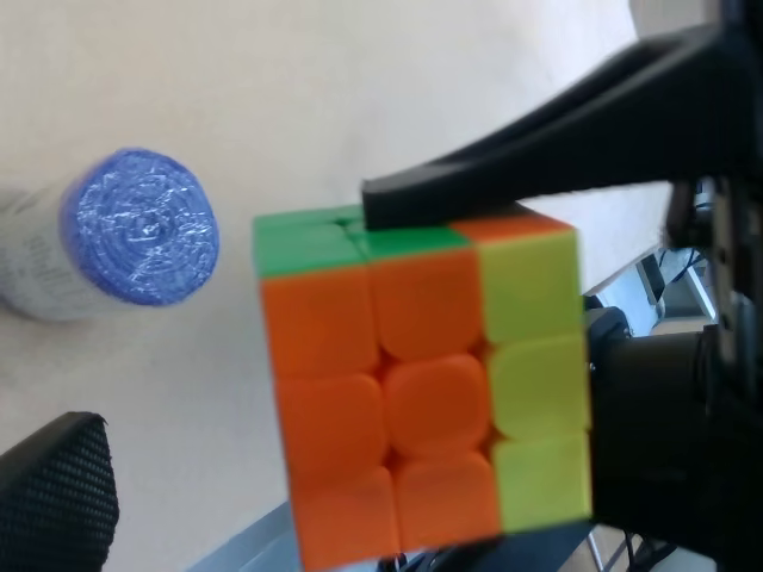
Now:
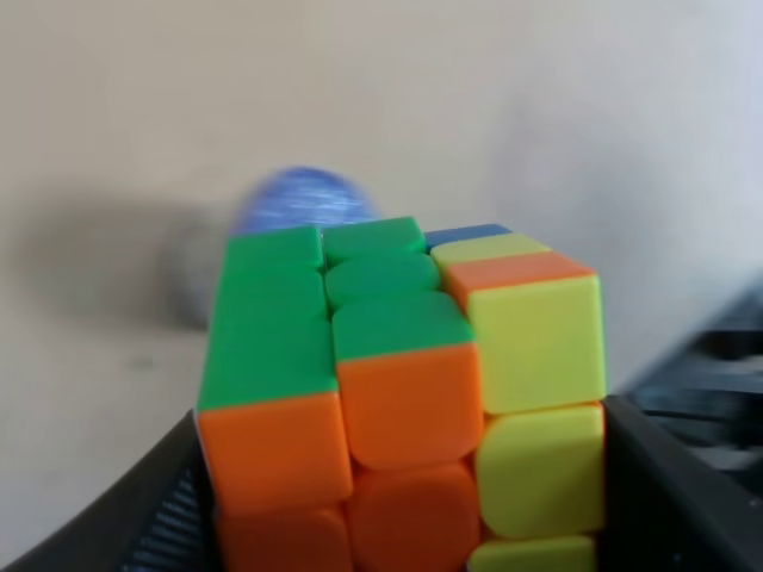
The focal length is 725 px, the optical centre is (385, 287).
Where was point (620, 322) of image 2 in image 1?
hidden
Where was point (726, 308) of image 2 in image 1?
hidden
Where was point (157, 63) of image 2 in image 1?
out of view
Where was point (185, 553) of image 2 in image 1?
on the gripper
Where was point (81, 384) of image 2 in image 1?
out of view
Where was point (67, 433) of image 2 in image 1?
out of view
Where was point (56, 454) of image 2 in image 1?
out of view
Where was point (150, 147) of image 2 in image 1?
out of view
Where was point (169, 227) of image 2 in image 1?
out of view
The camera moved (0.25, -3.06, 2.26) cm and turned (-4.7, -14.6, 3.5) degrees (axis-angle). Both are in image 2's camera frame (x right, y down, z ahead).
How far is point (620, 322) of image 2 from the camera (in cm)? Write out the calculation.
In image 1: hidden, so can't triangulate
Depth by eye ≈ 51.4 cm
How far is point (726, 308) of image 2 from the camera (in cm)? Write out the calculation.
In image 1: hidden, so can't triangulate
Depth by eye ≈ 56.7 cm
